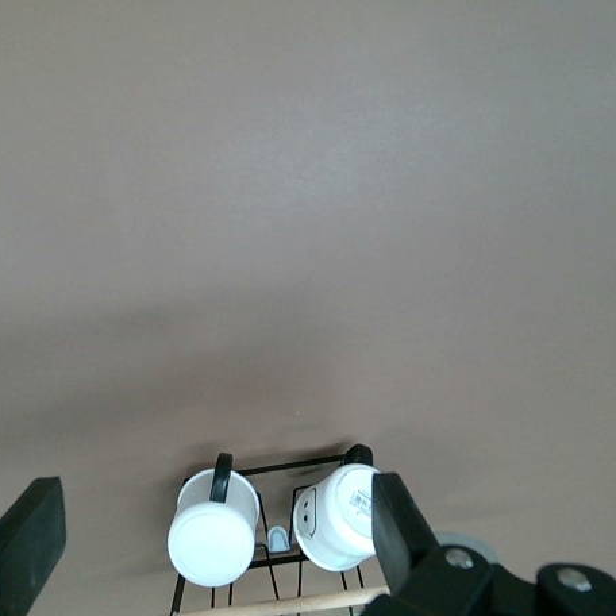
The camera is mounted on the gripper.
How much farther forward along the gripper's axis is the cup seen at (212, 534) than the fingertips?
A: 13 in
B: 3 in
C: 6 in
Answer:
A
Along the tool's up/down axis, how far is the cup seen at (212, 534) from the gripper's pointing line?
A: down by 9 in
B: up by 9 in
Answer:
A
Should the TCP slide left or right to align with the cup seen at (212, 534)?
A: right
B: left
Answer:
B
